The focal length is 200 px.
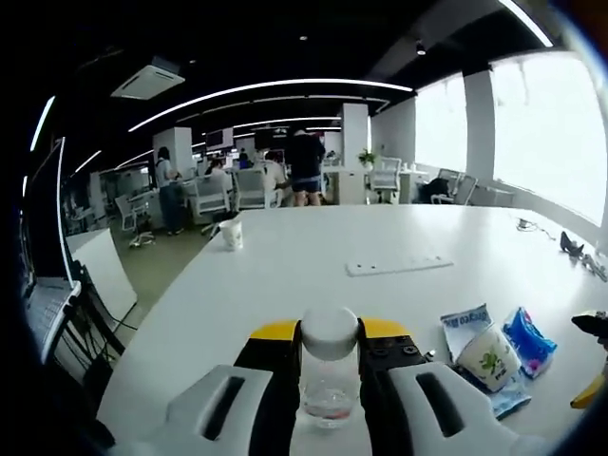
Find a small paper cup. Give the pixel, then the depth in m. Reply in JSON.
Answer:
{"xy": [231, 235], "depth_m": 0.544}

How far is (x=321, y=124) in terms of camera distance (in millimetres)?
5235

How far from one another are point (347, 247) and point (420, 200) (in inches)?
92.82

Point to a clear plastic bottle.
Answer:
[330, 397]

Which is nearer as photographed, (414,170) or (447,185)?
(447,185)

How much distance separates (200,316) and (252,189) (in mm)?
2255

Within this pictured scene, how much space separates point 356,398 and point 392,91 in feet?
18.641

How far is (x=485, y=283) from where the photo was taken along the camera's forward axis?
35.6 cm

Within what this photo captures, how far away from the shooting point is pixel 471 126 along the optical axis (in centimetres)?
205.3

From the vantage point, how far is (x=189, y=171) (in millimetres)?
4701

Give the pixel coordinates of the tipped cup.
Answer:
[489,357]

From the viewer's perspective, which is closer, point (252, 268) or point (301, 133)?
point (252, 268)

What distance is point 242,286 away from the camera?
40.7 centimetres

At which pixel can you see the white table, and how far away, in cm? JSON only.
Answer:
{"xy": [313, 247], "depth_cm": 57.4}

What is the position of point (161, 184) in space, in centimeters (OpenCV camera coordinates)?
(-254.0, -78.7, 234.1)

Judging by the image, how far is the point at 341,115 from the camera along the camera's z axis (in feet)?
16.107

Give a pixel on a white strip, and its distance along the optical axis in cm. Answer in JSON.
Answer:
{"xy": [399, 265], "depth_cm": 46.8}

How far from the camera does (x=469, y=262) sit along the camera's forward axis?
44.8 cm

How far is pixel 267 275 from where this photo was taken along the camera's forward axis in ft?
1.461

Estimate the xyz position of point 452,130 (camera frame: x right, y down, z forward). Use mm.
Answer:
(2219, -1776, 2558)

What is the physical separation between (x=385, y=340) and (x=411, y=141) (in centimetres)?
481.3

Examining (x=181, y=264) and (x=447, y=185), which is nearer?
(x=181, y=264)
